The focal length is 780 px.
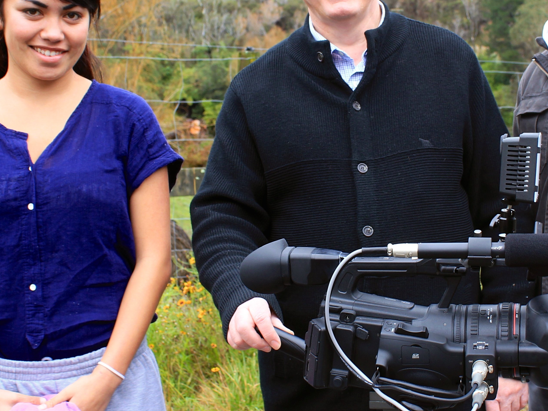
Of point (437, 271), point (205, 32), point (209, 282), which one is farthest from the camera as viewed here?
point (205, 32)

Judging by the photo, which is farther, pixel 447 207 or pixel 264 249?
pixel 447 207

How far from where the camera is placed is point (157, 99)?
15.8m

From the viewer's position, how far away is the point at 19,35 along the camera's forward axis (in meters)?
1.98

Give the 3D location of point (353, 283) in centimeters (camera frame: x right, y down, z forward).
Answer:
(15, 14, 143)

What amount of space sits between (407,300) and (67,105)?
1.02 m

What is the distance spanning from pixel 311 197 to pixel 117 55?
51.6 ft

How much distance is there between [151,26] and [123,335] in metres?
24.1

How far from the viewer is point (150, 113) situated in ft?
6.86

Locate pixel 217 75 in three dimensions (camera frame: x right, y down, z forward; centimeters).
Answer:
(-152, -354, 2125)

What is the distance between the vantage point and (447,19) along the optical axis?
5133cm

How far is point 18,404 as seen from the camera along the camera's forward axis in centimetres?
189

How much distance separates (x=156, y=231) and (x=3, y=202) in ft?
1.25

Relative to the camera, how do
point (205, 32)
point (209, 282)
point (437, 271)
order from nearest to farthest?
point (437, 271), point (209, 282), point (205, 32)

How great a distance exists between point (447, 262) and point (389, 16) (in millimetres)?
1101

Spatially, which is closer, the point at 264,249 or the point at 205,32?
the point at 264,249

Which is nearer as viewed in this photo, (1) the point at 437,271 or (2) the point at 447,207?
(1) the point at 437,271

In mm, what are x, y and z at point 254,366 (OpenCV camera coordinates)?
(-101, 884, 4401)

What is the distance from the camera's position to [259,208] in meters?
2.20

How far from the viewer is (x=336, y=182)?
2.10m

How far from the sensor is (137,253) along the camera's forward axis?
209cm

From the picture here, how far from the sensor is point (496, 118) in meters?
2.20

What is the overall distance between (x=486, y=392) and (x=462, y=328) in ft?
0.41
